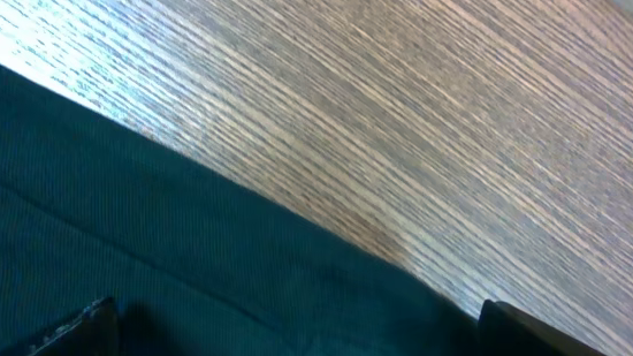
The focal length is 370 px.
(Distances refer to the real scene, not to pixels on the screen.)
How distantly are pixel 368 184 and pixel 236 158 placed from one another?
44mm

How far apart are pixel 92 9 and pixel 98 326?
0.316 feet

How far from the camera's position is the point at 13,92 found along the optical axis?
110 millimetres

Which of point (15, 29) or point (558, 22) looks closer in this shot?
point (15, 29)

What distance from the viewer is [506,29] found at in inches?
5.59

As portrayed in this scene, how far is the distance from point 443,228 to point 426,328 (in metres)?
0.033

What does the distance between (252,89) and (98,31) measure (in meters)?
0.052

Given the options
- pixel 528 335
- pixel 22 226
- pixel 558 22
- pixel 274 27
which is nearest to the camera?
pixel 528 335

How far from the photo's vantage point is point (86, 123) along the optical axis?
0.369 ft

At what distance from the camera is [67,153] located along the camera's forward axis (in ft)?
0.361

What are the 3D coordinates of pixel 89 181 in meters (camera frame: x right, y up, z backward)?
(-0.068, -0.001, -0.110)

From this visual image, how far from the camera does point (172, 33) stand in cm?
12.0

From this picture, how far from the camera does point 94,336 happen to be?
8.1cm

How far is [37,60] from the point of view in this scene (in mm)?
112

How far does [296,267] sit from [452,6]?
0.110 m

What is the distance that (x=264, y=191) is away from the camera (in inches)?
4.68

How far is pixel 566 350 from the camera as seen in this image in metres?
0.068

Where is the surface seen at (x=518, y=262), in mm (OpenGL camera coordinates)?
(71, -29, -131)

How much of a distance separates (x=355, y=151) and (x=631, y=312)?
117 millimetres

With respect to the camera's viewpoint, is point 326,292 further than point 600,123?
No

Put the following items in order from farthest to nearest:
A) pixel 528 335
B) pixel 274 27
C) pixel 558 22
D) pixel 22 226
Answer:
pixel 558 22, pixel 274 27, pixel 22 226, pixel 528 335

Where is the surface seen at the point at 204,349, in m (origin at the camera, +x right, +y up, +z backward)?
(-0.033, -0.051, -0.109)

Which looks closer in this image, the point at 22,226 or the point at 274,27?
the point at 22,226
